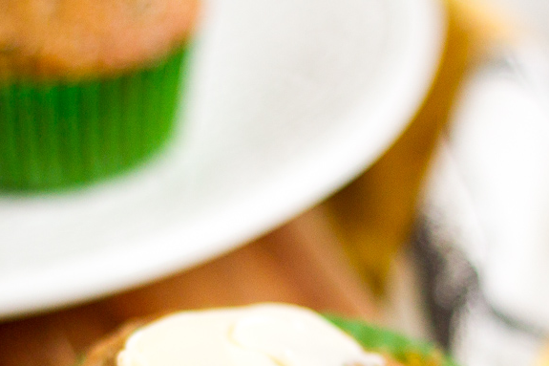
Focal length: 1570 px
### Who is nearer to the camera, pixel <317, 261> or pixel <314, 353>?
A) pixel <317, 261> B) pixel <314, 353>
B

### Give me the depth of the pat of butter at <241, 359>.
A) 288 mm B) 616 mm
A

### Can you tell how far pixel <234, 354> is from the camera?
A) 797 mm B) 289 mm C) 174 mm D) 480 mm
B

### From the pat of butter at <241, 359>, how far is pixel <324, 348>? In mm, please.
21 mm

